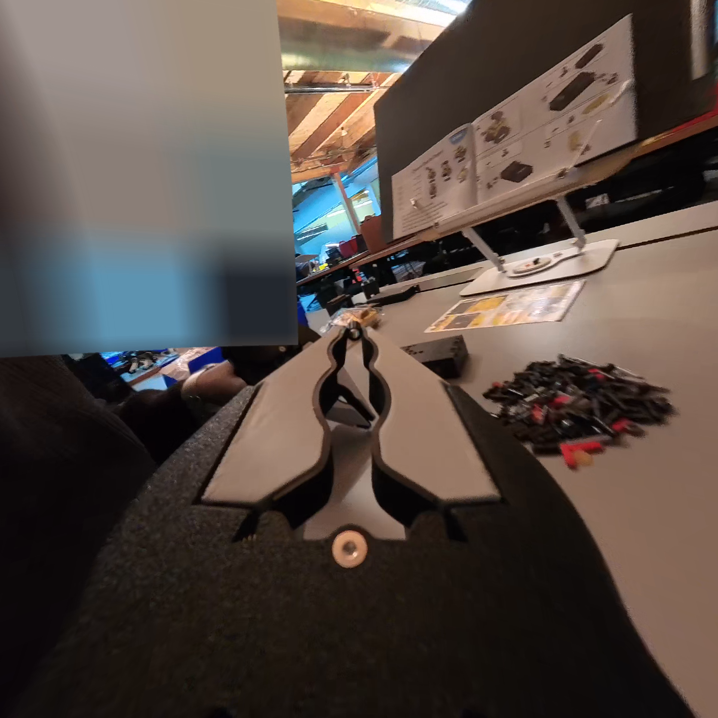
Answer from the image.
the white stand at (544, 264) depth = 51.5 cm.
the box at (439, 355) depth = 32.9 cm.
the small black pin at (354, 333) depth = 14.9 cm.
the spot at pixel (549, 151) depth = 39.2 cm.
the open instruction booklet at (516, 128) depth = 41.7 cm.
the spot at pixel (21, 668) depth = 14.2 cm.
